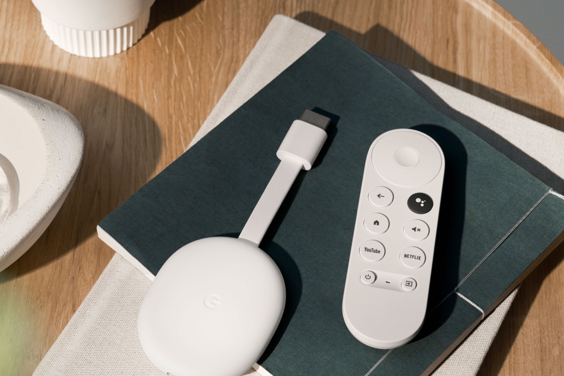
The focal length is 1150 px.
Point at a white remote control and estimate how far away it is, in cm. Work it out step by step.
Location: (394, 238)
Edge pixels: (377, 348), (410, 129)
Apparent size = sqrt((410 - 377)^2 + (348 - 129)^2) = 221 px
True size: about 11.3 cm
Depth = focal length * true size / apparent size = 1150 * 11.3 / 221 = 58.8 cm
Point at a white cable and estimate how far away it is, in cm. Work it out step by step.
Location: (287, 170)
Edge pixels: (248, 241), (318, 113)
Apparent size = sqrt((318 - 248)^2 + (241 - 113)^2) = 146 px
True size: about 7.9 cm
Depth = focal length * true size / apparent size = 1150 * 7.9 / 146 = 62.2 cm
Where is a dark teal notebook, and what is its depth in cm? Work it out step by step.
Location: (323, 228)
Edge pixels: (161, 172), (519, 280)
Apparent size = sqrt((519 - 161)^2 + (280 - 172)^2) = 374 px
True size: about 19.9 cm
Depth = focal length * true size / apparent size = 1150 * 19.9 / 374 = 61.2 cm
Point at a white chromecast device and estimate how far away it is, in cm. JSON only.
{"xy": [226, 284], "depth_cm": 57.1}
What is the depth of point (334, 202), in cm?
61.5
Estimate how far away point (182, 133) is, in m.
0.682
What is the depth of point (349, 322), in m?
0.570
